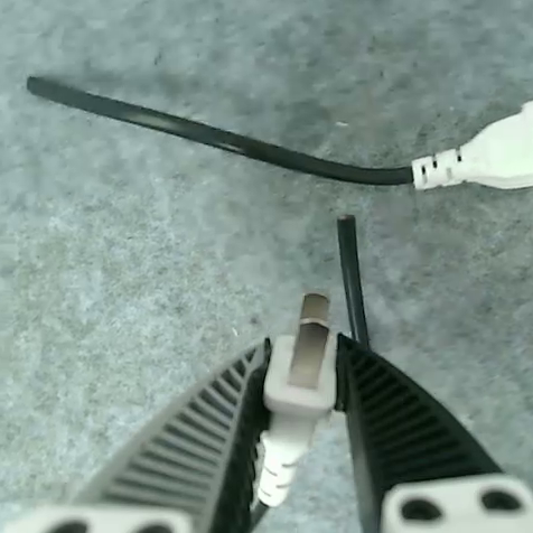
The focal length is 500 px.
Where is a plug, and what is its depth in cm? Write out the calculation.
Position in the image: (508, 156)
Opposite edges: (509, 189), (510, 116)
Apparent span = √((510 − 509)² + (189 − 116)²) = 73 px
True span ≈ 2.0 cm
Distance from the camera = focal length × true span ÷ apparent span = 500 × 2.0 ÷ 73 = 13.7 cm
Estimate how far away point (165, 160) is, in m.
0.163
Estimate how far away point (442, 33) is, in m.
0.148
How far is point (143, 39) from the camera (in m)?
0.156
